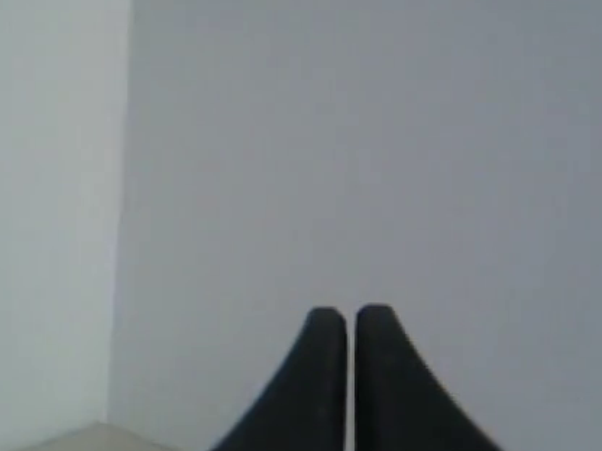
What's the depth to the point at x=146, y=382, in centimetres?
Maybe 82.7 centimetres.
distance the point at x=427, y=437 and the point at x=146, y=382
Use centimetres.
About 78.4 centimetres, straight-line.
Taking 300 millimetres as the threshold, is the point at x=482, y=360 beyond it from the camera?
Yep
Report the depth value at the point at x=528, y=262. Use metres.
It's about 0.576 metres away.
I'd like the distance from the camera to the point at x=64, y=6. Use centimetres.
72.8 centimetres or so.
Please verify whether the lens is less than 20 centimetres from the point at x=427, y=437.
Yep
